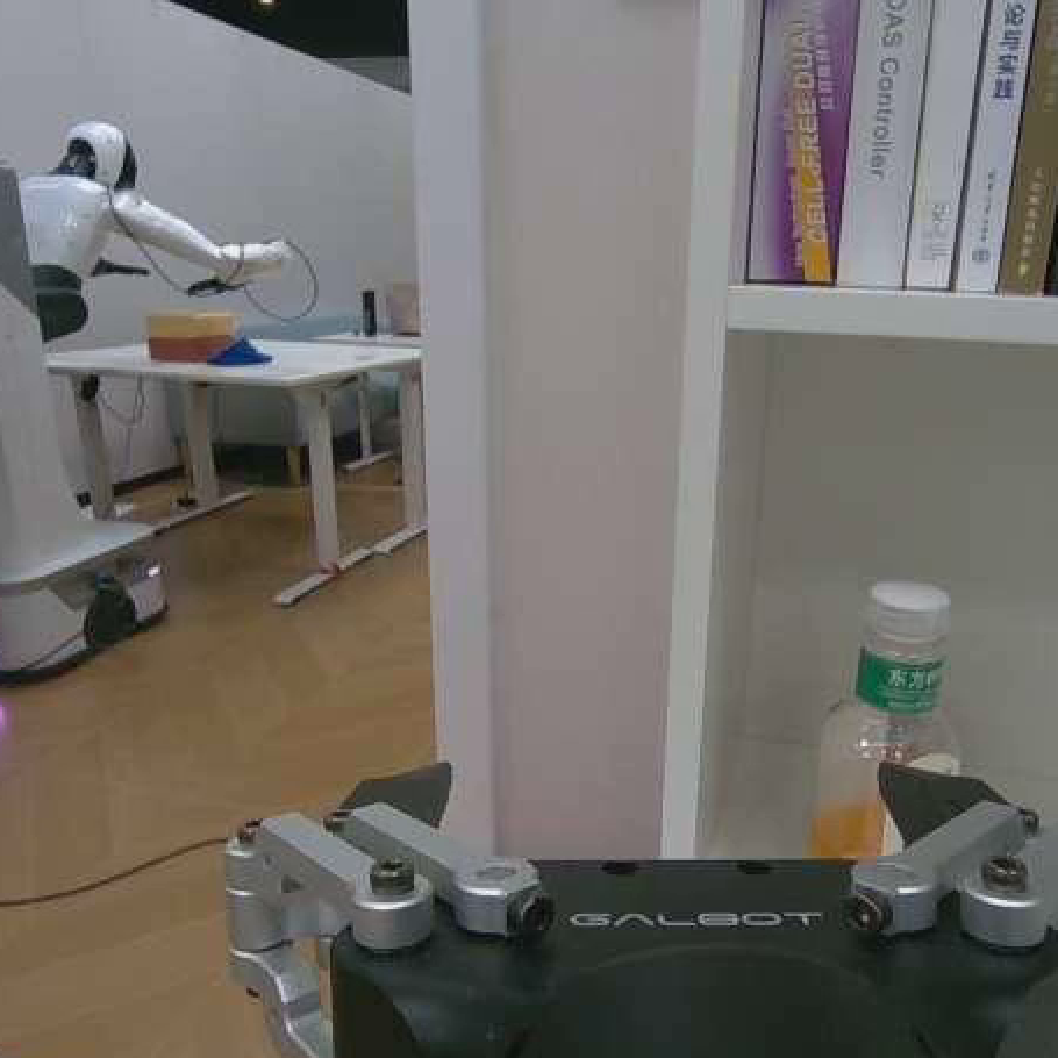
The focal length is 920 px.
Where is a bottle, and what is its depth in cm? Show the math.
Pixel: (891, 721)
Opposite edges: (829, 716), (947, 727)
Span in the image = sqrt((947 - 829)^2 + (727 - 716)^2) = 119 px
True span ≈ 5.8 cm
Depth = focal length * true span / span in the image = 920 * 5.8 / 119 = 44.8 cm
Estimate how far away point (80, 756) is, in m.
2.040
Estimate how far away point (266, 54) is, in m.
4.048
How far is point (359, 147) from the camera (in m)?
4.639
